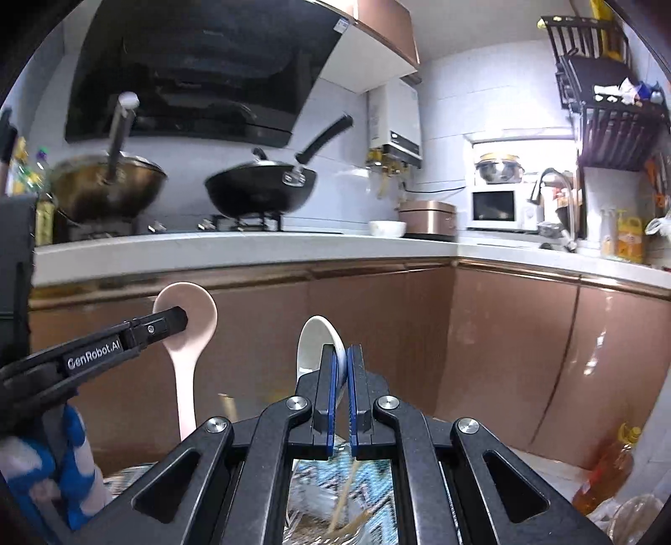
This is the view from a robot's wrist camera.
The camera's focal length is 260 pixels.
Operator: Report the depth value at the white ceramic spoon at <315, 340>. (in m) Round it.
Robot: 0.13m.
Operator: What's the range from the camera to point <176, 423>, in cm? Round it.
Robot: 31cm.
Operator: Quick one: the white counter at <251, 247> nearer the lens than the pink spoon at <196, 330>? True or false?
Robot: False.
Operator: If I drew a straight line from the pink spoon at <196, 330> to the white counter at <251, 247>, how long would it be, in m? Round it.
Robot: 0.22m.
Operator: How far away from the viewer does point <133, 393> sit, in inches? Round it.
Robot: 10in.
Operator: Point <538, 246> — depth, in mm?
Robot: 995mm.
